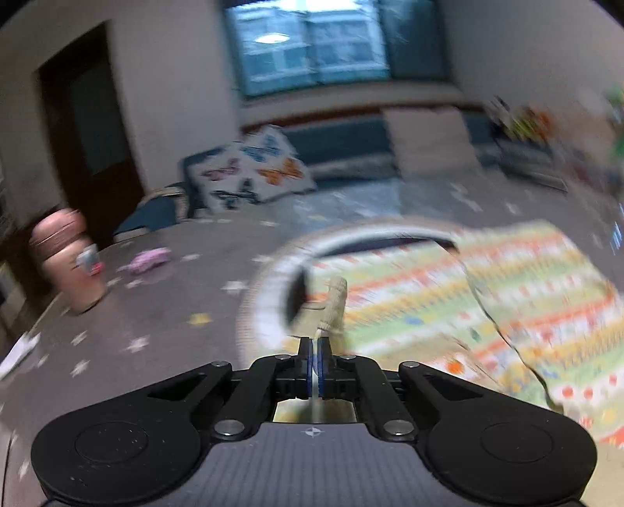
Checking: how far is the spot at (144, 275) from my camera right now? Measure in cm.
39.3 cm from the camera.
Is the bottle at (68, 265) further away from the camera than the spot at (407, 62)?
No
what's the real distance the bottle at (68, 265) to the spot at (249, 276)
Measure in cm.
I get 27.3 cm.
